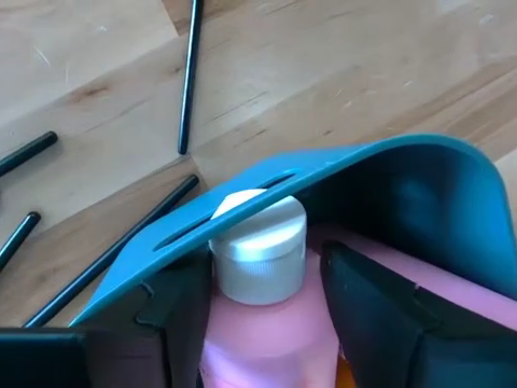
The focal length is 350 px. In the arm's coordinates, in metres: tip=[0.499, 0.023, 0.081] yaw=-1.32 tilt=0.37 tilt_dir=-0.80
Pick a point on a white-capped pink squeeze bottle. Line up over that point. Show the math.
White-capped pink squeeze bottle: at (257, 324)
Going straight down, the gripper lands at: (264, 257)
Offset right in the picture ~ -0.009 m
Offset up in the picture ~ -0.013 m
Picture right, in the arm's axes = (cos(yaw), sin(yaw)) = (cos(-1.32), sin(-1.32)) = (0.248, -0.969)
Picture up, in the arm's axes = (-sin(yaw), cos(yaw)) = (0.969, 0.248)
Move = offset right * picture right + offset up * picture up = -0.009 * (0.248, -0.969) + (-0.013) * (0.969, 0.248) = (-0.015, 0.005) m
Target = tip + move = (0.499, 0.023) + (-0.015, 0.005) = (0.484, 0.028) m
Distance to move = sqrt((-0.015)**2 + 0.005**2) = 0.016 m
Lined up before the move (within 0.02 m)? 0.016 < 0.02, so yes
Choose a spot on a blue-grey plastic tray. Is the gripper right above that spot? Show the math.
Blue-grey plastic tray: at (424, 183)
Going straight down, the gripper lands at: (264, 257)
Offset right in the picture ~ 0.059 m
Offset up in the picture ~ 0.022 m
Picture right, in the arm's axes = (cos(yaw), sin(yaw)) = (cos(-1.32), sin(-1.32)) = (0.248, -0.969)
Picture up, in the arm's axes = (-sin(yaw), cos(yaw)) = (0.969, 0.248)
Move = offset right * picture right + offset up * picture up = 0.059 * (0.248, -0.969) + 0.022 * (0.969, 0.248) = (0.036, -0.052) m
Target = tip + move = (0.499, 0.023) + (0.036, -0.052) = (0.535, -0.029) m
Distance to move = sqrt(0.036**2 + (-0.052)**2) = 0.063 m
Lined up (within 0.02 m)? 0.063 >= 0.02, so no
